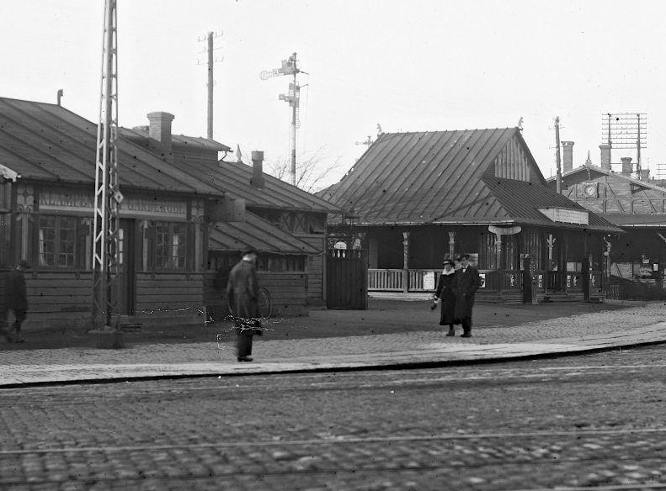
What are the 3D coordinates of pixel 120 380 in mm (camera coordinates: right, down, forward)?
(-2738, 1745, 14721)

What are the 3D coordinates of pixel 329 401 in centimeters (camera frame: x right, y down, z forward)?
(-4, 168, 1218)

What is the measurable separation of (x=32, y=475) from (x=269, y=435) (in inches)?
91.7

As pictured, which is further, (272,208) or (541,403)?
(272,208)

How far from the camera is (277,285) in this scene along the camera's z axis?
30.1 meters

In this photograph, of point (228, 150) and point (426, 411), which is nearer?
point (426, 411)

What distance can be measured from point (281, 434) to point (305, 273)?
70.1 ft

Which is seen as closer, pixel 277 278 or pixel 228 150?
pixel 277 278

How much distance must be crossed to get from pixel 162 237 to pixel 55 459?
1792 cm

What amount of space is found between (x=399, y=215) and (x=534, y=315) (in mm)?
11832

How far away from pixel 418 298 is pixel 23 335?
23.5 meters

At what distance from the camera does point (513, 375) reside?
15.5m

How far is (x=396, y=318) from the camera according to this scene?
3001cm

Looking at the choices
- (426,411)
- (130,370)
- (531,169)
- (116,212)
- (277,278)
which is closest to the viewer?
(426,411)

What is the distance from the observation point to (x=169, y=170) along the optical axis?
90.4 ft

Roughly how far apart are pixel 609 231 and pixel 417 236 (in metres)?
10.4

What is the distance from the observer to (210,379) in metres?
15.2

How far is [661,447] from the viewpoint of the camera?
8925 millimetres

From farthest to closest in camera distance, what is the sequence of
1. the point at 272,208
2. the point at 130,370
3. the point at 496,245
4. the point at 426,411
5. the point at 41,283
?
the point at 496,245 → the point at 272,208 → the point at 41,283 → the point at 130,370 → the point at 426,411

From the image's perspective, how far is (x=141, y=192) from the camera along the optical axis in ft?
83.7

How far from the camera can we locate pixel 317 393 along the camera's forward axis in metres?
13.2

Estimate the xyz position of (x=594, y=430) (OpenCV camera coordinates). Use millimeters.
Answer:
(2291, 1622, 9902)

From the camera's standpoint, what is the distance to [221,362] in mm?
17078
